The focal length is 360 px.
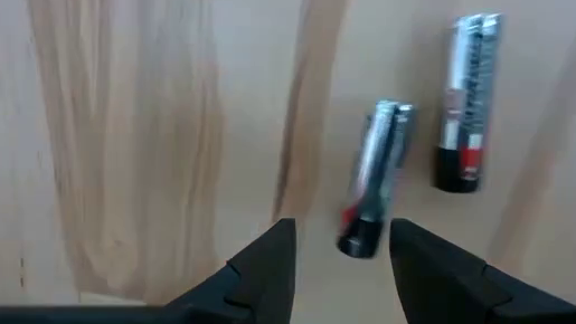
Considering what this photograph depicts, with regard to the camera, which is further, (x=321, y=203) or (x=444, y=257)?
(x=321, y=203)

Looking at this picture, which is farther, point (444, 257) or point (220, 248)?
point (220, 248)

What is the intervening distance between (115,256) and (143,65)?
0.075 m

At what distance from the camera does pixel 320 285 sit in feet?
0.452

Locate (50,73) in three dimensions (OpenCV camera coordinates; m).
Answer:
(-0.079, -0.029, 0.125)

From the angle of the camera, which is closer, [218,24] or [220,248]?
[218,24]

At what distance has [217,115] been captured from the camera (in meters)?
0.123

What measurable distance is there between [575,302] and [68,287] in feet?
0.660

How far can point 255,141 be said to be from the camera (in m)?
0.124

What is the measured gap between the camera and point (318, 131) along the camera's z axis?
0.395 feet

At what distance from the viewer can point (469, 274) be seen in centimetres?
6.7

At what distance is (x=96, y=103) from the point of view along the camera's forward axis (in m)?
0.126

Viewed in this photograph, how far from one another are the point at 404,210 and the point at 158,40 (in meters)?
0.099

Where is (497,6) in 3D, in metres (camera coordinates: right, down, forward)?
(0.061, -0.046, 0.104)

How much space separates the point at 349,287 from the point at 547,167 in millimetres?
81

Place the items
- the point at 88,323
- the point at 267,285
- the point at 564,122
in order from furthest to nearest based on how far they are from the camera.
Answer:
the point at 564,122 > the point at 267,285 > the point at 88,323

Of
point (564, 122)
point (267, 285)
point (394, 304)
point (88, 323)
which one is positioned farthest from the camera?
point (394, 304)

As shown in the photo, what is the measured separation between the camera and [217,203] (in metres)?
0.132

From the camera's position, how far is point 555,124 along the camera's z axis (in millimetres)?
111

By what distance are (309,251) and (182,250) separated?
0.049 meters

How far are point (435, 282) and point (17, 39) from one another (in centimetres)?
14.4

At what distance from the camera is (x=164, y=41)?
0.387ft

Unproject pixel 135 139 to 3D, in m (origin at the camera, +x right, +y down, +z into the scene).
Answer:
(-0.053, -0.008, 0.129)
